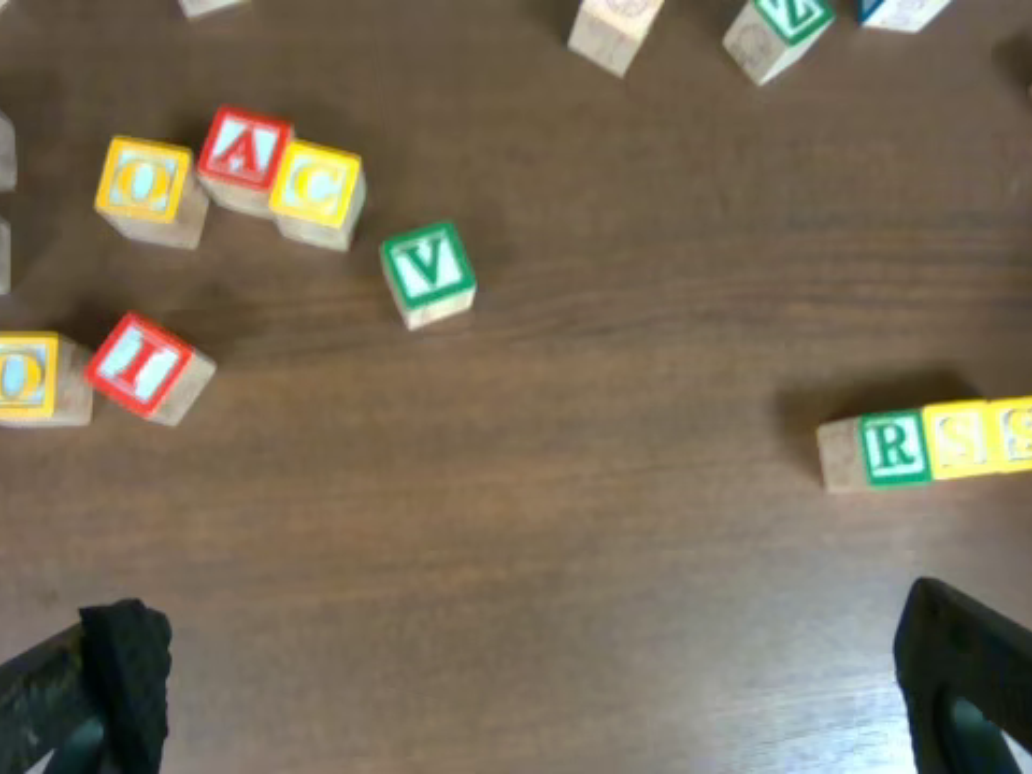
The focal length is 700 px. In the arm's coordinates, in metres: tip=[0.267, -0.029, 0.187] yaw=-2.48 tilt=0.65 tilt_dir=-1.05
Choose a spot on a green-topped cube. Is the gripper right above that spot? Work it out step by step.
Green-topped cube: at (426, 267)
Going straight down, the gripper lands at: (455, 558)
Error right in the image ~ -0.016 m
Error up in the image ~ 0.113 m
Image right, in the arm's axes = (cos(yaw), sin(yaw)) = (cos(-2.48), sin(-2.48)) = (-0.789, -0.614)
Image up, in the arm's axes = (-sin(yaw), cos(yaw)) = (0.614, -0.789)
Move = error right * image right + error up * image up = -0.016 * (-0.789, -0.614) + 0.113 * (0.614, -0.789) = (0.082, -0.079) m
Goal = tip + move = (0.267, -0.029) + (0.082, -0.079) = (0.349, -0.108) m
Distance to move = sqrt(0.082**2 + (-0.079)**2) = 0.114 m
Lined up (within 0.02 m)? 0.114 >= 0.02, so no
